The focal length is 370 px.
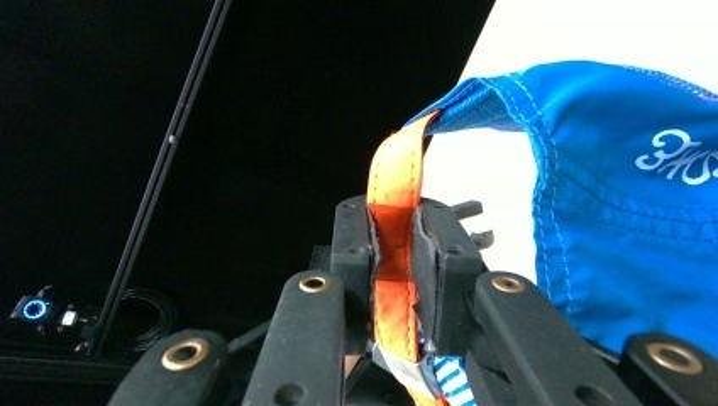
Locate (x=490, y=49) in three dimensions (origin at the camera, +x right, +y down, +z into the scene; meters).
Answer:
(0.218, -0.253, 0.606)

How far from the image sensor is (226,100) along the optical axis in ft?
3.694

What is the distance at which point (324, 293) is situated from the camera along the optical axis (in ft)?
0.225

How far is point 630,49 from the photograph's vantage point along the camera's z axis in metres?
0.397

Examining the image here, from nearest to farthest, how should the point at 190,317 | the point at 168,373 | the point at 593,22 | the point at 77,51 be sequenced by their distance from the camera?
1. the point at 168,373
2. the point at 593,22
3. the point at 77,51
4. the point at 190,317

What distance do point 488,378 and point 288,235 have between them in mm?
1314

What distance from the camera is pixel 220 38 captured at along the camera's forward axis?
106.5cm

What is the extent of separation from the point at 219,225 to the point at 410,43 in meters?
0.898

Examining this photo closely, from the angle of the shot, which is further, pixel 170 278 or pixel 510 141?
pixel 170 278

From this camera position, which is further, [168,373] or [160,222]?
[160,222]

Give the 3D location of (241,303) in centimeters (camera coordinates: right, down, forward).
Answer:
(-44.0, 38.0, 138.1)

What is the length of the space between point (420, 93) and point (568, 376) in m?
1.348

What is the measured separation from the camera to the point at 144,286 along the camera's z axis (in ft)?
4.068

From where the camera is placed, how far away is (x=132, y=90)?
103.4cm

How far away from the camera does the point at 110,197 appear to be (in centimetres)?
109.8

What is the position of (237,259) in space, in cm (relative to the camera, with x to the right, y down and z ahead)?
(-43.2, 20.5, 131.9)

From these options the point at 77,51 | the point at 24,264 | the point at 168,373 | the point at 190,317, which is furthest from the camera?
the point at 190,317

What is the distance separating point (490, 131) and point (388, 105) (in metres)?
0.790

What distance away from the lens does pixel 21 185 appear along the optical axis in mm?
1021

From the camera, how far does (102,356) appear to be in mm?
1173

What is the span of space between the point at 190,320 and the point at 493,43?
1313 mm

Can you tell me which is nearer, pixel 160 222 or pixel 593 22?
pixel 593 22

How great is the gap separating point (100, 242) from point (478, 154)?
115.1cm
